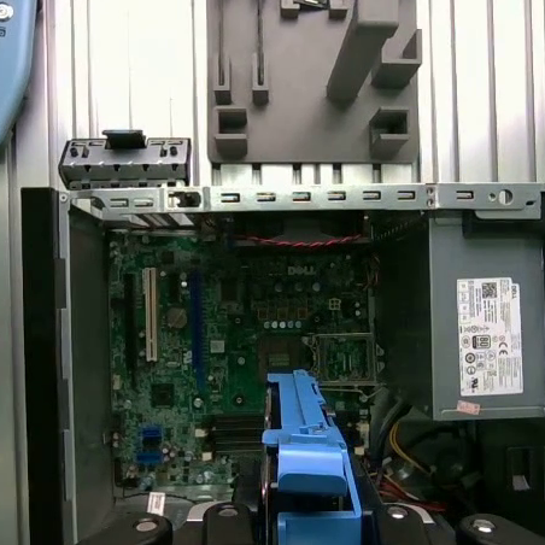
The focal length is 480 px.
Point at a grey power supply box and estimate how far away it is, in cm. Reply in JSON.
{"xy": [487, 321], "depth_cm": 31.5}
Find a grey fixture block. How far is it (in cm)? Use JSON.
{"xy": [311, 83], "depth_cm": 46.5}
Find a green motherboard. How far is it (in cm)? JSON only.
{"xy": [238, 338], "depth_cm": 45.0}
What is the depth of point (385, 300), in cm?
42.5
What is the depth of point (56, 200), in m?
0.294
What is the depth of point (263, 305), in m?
0.450
